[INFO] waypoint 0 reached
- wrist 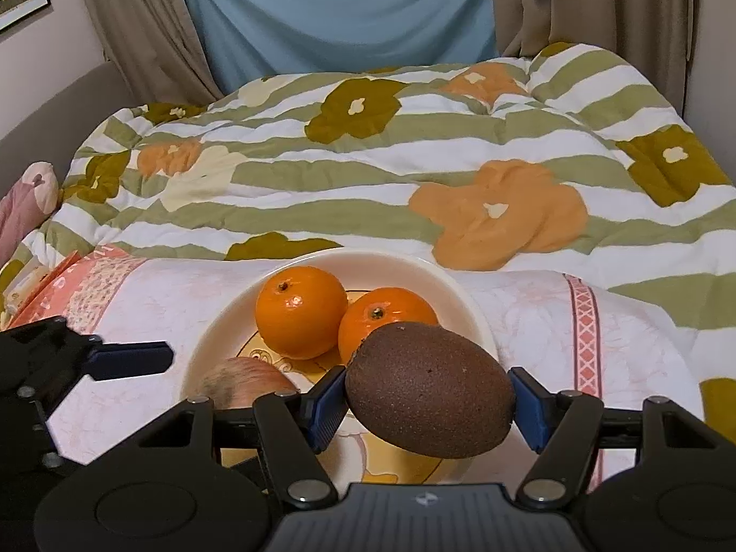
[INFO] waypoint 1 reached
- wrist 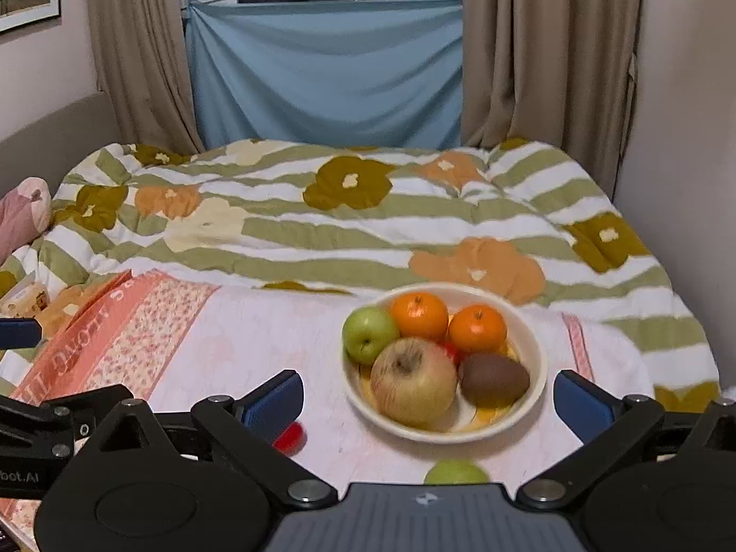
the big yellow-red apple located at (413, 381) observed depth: 0.306 meters.
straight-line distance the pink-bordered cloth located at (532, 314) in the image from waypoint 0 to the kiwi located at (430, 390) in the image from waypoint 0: 0.157 meters.
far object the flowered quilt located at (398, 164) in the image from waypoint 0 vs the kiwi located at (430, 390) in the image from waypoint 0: The flowered quilt.
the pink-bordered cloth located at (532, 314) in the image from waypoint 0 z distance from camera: 0.256 meters.
